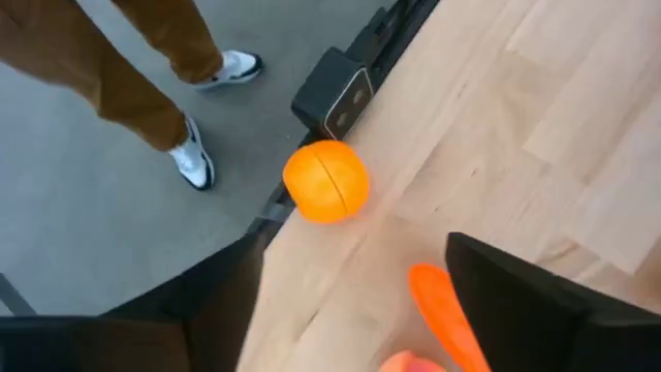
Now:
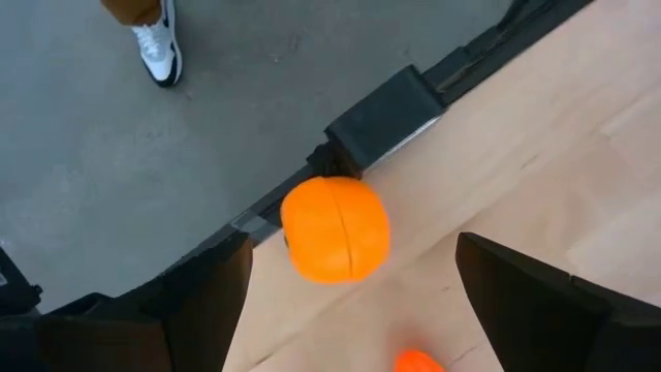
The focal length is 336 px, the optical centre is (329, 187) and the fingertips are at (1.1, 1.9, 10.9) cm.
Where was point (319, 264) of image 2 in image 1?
[319, 206]
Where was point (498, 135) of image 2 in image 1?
[431, 81]
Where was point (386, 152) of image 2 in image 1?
[335, 103]
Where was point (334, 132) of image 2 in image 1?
[299, 107]
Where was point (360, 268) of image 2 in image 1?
[351, 200]
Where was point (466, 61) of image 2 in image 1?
[378, 37]
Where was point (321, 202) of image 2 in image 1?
[308, 162]
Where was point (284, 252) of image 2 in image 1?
[299, 216]
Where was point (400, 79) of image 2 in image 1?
[328, 58]
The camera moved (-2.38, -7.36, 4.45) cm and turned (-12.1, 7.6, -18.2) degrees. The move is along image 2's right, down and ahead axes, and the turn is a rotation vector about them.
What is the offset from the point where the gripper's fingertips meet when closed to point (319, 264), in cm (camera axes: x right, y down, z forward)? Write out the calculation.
In image 1: (319, 206)
Lens distortion: small
Corrected for the turn = (319, 206) rotated by (12.1, -7.6, 18.2) degrees = (280, 124)
Disparity in y = 124 − 264 = -140 px
Pixels from centre = 124 − 187 = -63 px
Depth = (focal length × move down − pixels from centre × move ahead) / disparity = (336 × (-7.36) − (-63) × 4.45) / (-140) = (-2472.96 − (-280.35)) / (-140) = -2192.61 / (-140) = 15.7 cm
Right of the camera = (x − centre x) × depth / focal length = (319 − 329) × 15.7 / 336 = -0.5 cm
Down from the camera = (y − centre y) × depth / focal length = (264 − 187) × 15.7 / 336 = 3.6 cm
Offset = (right, down, depth) − fingertips = (-0.5, 3.6, 15.7) − (1.1, 1.9, 10.9) = (-1.6, 1.7, 4.8) cm
Between the fingers? no
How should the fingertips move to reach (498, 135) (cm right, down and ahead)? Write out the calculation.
In image 1: (431, 81)
Lens distortion: small
Corrected for the turn = (431, 81) rotated by (12.1, -7.6, 18.2) degrees = (431, 37)
Disparity in y = 37 − 135 = -98 px
Pixels from centre = 37 − 187 = -150 px
Depth = (focal length × move down − pixels from centre × move ahead) / disparity = (336 × (-7.36) − (-150) × 4.45) / (-98) = (-2472.96 − (-667.5)) / (-98) = -1805.46 / (-98) = 18.4 cm
Right of the camera = (x − centre x) × depth / focal length = (498 − 329) × 18.4 / 336 = 9.3 cm
Down from the camera = (y − centre y) × depth / focal length = (135 − 187) × 18.4 / 336 = -2.8 cm
Offset = (right, down, depth) − fingertips = (9.3, -2.8, 18.4) − (1.1, 1.9, 10.9) = (8.2, -4.7, 7.5) cm
Between the fingers? no
